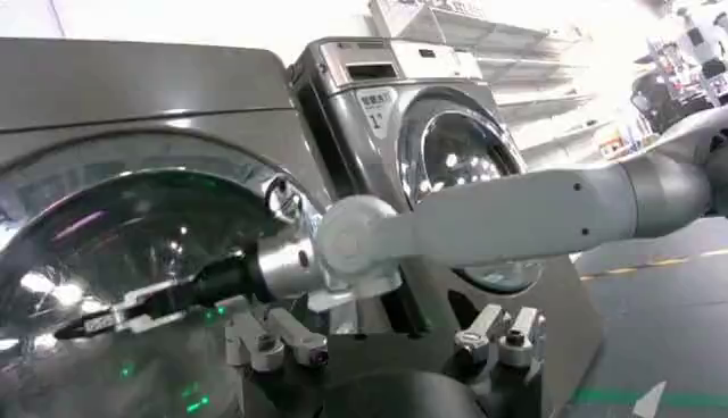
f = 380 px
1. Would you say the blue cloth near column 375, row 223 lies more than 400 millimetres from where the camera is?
not found
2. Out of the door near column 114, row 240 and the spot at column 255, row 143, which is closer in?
door near column 114, row 240
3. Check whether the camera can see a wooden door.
nope
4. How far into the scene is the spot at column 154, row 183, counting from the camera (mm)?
543
